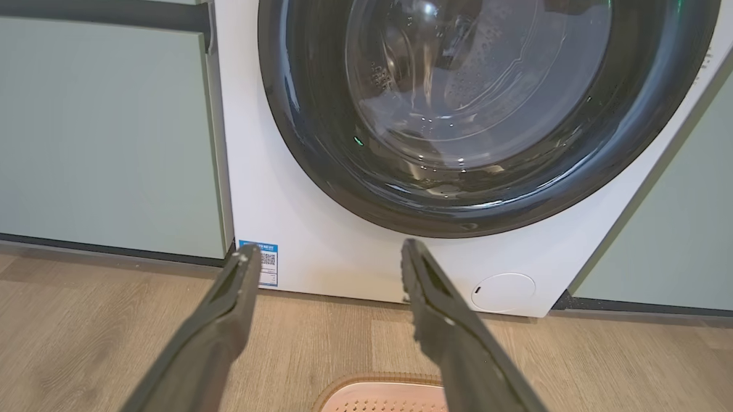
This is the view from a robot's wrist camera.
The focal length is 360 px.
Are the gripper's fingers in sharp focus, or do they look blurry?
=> They look blurry, while the scene behind them is clearer.
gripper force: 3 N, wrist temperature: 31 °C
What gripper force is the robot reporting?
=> 3 N
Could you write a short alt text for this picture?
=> Two dark gripper fingers reach toward a white front-loading machine with a round dark door, set between pale green panels.
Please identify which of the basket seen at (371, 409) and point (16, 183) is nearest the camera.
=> Going with the basket seen at (371, 409).
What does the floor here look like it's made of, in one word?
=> Wood
